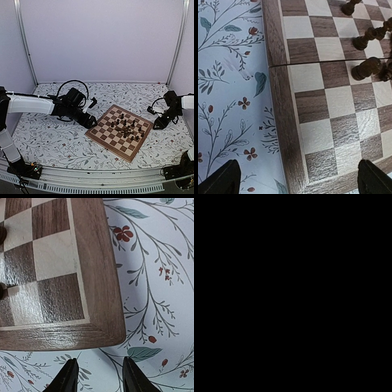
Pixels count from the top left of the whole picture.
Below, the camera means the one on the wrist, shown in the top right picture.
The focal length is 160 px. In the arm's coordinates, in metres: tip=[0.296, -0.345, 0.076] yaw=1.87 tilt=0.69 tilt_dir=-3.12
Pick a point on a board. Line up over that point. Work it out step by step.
Board: pixel (284, 133)
Going straight down, the gripper lands at: (288, 156)
Offset right in the image ≈ -0.003 m
Offset up in the image ≈ 0.022 m
Image right, in the arm's axes = (cos(yaw), sin(yaw)) = (cos(1.87), sin(1.87)) = (-0.295, 0.956)
Image up, in the arm's axes = (-sin(yaw), cos(yaw)) = (-0.956, -0.295)
Move = offset right · image right + offset up · image up = -0.003 · (-0.295, 0.956) + 0.022 · (-0.956, -0.295) = (-0.020, -0.009) m
Goal = tip + move = (0.296, -0.345) + (-0.020, -0.009) = (0.276, -0.354) m
Distance to move = √((-0.020)² + (-0.009)²) = 0.022 m
Already lined up (within 0.02 m)? 0.022 ≥ 0.02, so no
